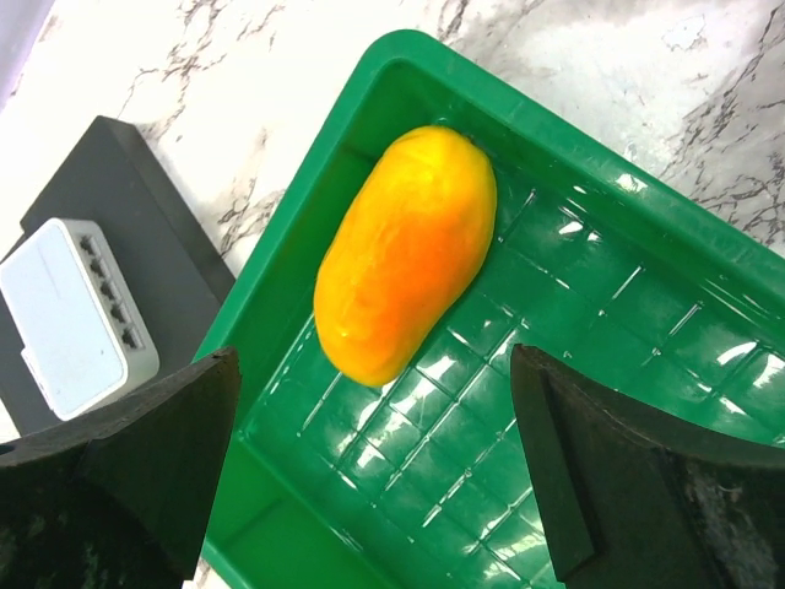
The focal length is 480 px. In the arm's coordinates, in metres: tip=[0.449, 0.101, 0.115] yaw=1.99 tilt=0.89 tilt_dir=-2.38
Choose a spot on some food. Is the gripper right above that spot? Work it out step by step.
Food: pixel (410, 246)
Where the gripper would land: (459, 328)
Gap right in the picture ~ -0.004 m
Gap up in the picture ~ 0.038 m
Picture right, in the arm's axes = (cos(yaw), sin(yaw)) = (cos(1.99), sin(1.99)) = (-0.407, 0.913)
Picture up, in the arm's axes = (-sin(yaw), cos(yaw)) = (-0.913, -0.407)
Move = gap right * picture right + gap up * picture up = -0.004 * (-0.407, 0.913) + 0.038 * (-0.913, -0.407) = (-0.033, -0.019) m
New position = tip + move = (0.449, 0.101) + (-0.033, -0.019) = (0.416, 0.082) m
Length of the move = sqrt((-0.033)**2 + (-0.019)**2) = 0.038 m
Lined up (within 0.02 m)? 0.038 >= 0.02, so no
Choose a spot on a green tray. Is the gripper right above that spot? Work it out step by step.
Green tray: pixel (358, 487)
Where the gripper would land: (459, 328)
Gap right in the picture ~ -0.057 m
Gap up in the picture ~ -0.089 m
Picture right, in the arm's axes = (cos(yaw), sin(yaw)) = (cos(1.99), sin(1.99)) = (-0.407, 0.913)
Picture up, in the arm's axes = (-sin(yaw), cos(yaw)) = (-0.913, -0.407)
Move = gap right * picture right + gap up * picture up = -0.057 * (-0.407, 0.913) + (-0.089) * (-0.913, -0.407) = (0.104, -0.016) m
New position = tip + move = (0.449, 0.101) + (0.104, -0.016) = (0.553, 0.085) m
Length of the move = sqrt(0.104**2 + (-0.016)**2) = 0.105 m
Lined up (within 0.02 m)? 0.105 >= 0.02, so no
